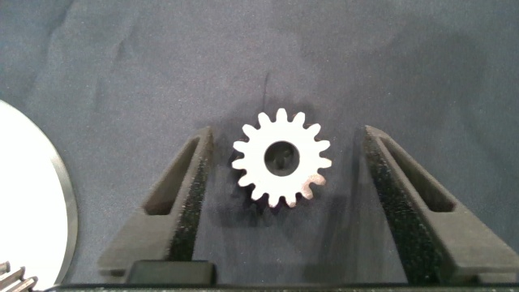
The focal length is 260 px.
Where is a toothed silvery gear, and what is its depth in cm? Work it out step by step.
Location: (276, 178)
Opposite edges: (281, 109), (281, 196)
Span in the image = 196 - 109 = 87 px
Real span: about 3.7 cm
Distance = focal length * real span / span in the image = 260 * 3.7 / 87 = 11.1 cm
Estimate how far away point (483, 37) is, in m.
0.133
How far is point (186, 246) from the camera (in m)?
0.081
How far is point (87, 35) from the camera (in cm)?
13.3
